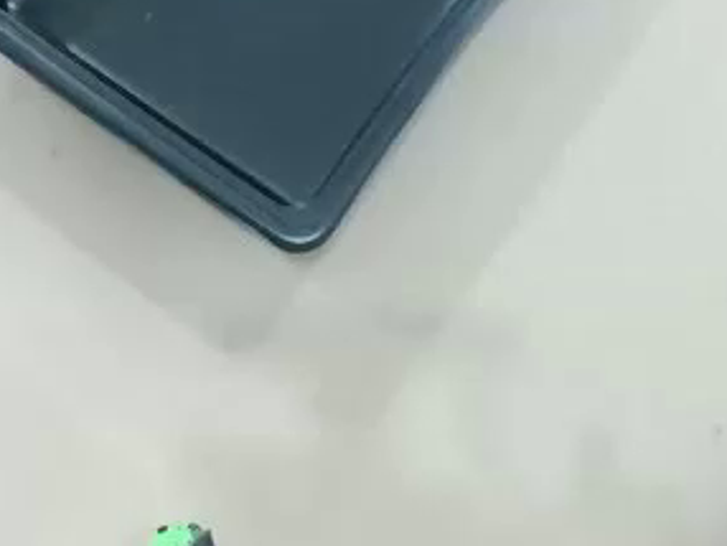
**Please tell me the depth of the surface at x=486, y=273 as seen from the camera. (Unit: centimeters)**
Around 25.4 centimeters.

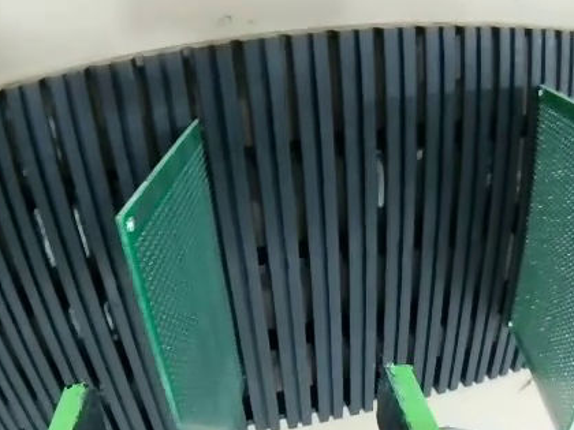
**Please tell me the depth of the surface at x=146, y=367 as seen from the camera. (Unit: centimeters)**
Around 19.6 centimeters.

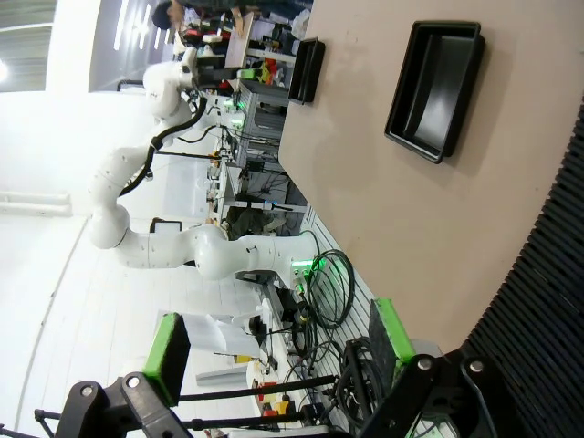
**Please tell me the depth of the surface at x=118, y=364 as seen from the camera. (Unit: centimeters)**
Around 230.7 centimeters.

